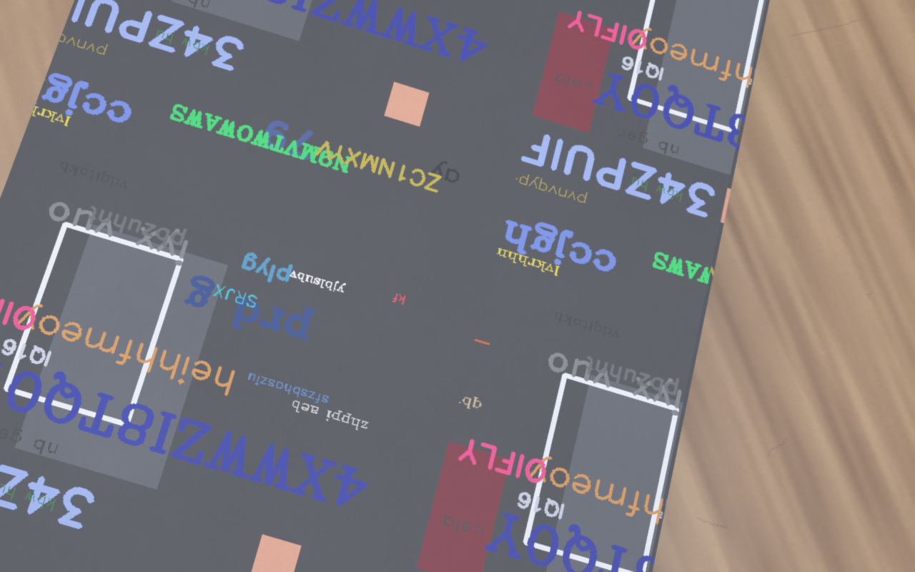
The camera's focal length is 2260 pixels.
In the actual world, the spot at pixel (293, 291) is how far from the spot at pixel (144, 125)? I need it in centimeters. Around 4.7 centimetres
How far is the spot at pixel (184, 529) located from the spot at pixel (798, 21)? I need it in centimeters. Around 20.4 centimetres
What's the distance to the spot at pixel (537, 43) from the camera position? I need it in centimeters. Around 49.6 centimetres
I want to know how far the spot at pixel (416, 293) is from the camera. I need it in centimeters. Around 46.5 centimetres
How far does the camera sit from the spot at pixel (184, 529)? I need it in centimeters. Around 43.5 centimetres
what depth is the spot at pixel (144, 125) at
I need it in centimeters. Around 46.9 centimetres
Is the spot at pixel (798, 21) more than 70 centimetres from where the picture was taken? Nope
please estimate depth for the spot at pixel (251, 99)
I need it in centimeters. Around 47.6 centimetres
